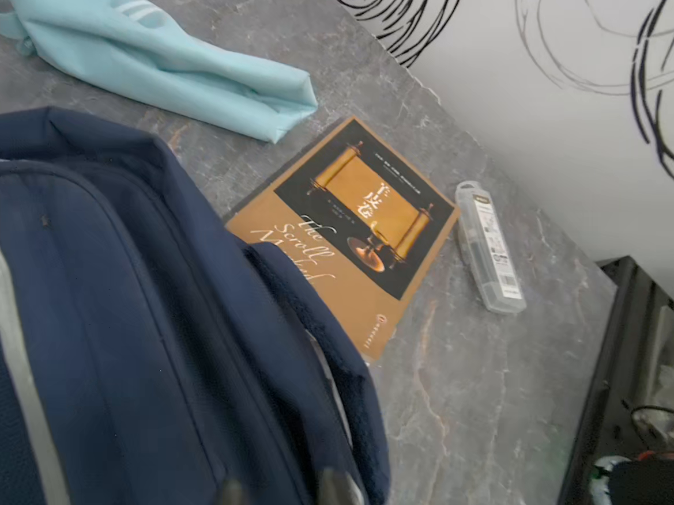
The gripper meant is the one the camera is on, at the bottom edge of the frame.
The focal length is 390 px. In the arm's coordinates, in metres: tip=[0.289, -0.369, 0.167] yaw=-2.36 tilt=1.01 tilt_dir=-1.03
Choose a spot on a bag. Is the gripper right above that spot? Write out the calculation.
Bag: pixel (93, 29)
Where the gripper would land: (181, 495)
Gap right in the picture: about -0.101 m
Gap up in the picture: about 0.263 m
Picture right, in the arm's axes = (cos(yaw), sin(yaw)) = (cos(-2.36), sin(-2.36)) = (-0.710, -0.704)
Picture up, in the arm's axes = (-sin(yaw), cos(yaw)) = (0.704, -0.710)
Move = gap right * picture right + gap up * picture up = -0.101 * (-0.710, -0.704) + 0.263 * (0.704, -0.710) = (0.257, -0.116) m
New position = tip + move = (0.289, -0.369) + (0.257, -0.116) = (0.546, -0.485) m
Distance to move = sqrt(0.257^2 + (-0.116)^2) = 0.282 m
Lined up (within 0.02 m)? 0.282 >= 0.02, so no
